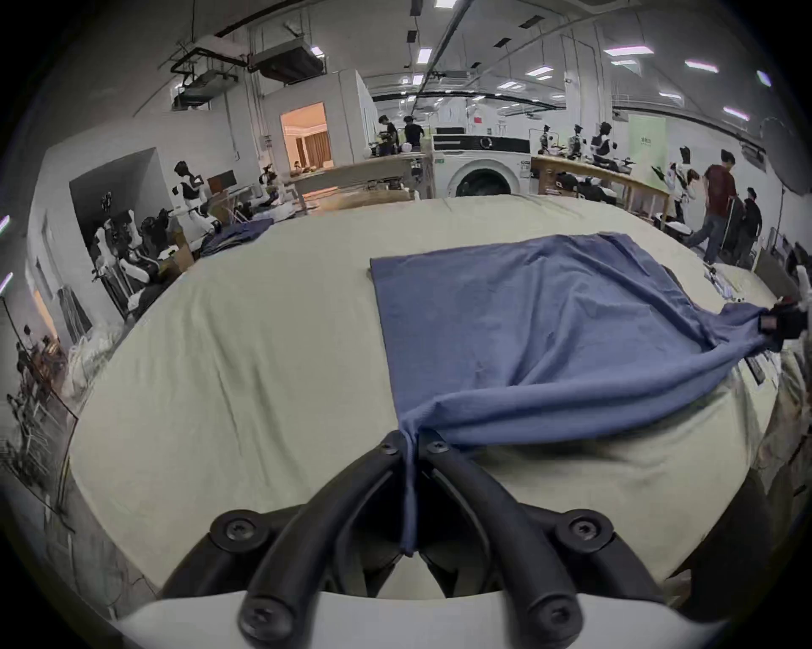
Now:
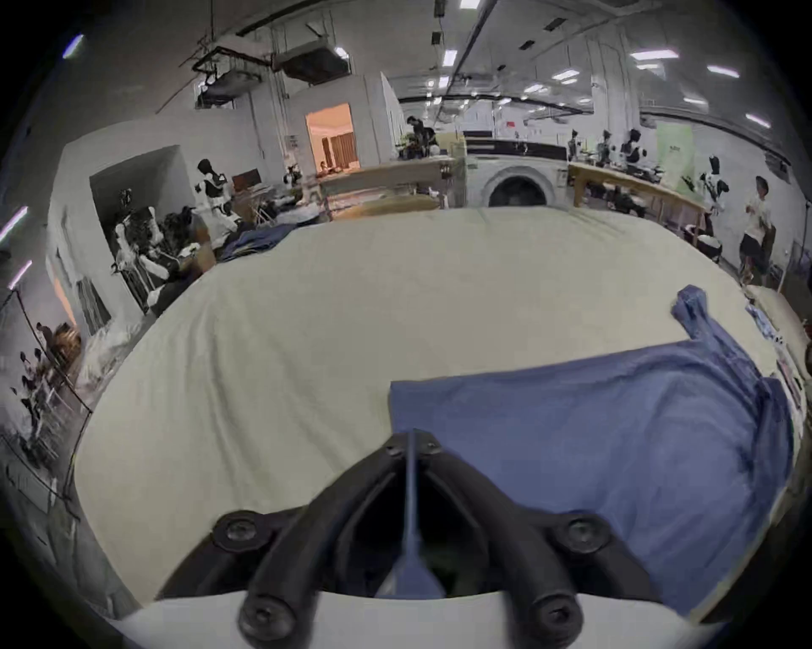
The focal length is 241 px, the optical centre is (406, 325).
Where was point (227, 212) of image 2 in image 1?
[204, 214]
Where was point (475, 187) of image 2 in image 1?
[443, 180]
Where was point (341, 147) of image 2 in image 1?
[314, 146]
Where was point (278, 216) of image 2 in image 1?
[254, 217]
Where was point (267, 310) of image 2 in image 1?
[257, 286]
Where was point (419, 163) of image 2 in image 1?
[391, 159]
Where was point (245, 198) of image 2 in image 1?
[220, 200]
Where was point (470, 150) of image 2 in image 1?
[437, 145]
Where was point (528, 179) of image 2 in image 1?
[493, 172]
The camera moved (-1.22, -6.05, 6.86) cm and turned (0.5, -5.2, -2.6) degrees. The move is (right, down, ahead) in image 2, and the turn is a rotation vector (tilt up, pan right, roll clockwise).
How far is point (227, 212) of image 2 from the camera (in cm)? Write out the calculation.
Match in image 1: (204, 214)
Lens distortion: too large to triangulate
Estimated depth ~ 251.9 cm
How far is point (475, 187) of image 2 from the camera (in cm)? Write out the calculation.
Match in image 1: (443, 180)
Lens distortion: too large to triangulate
Estimated depth ~ 107.9 cm
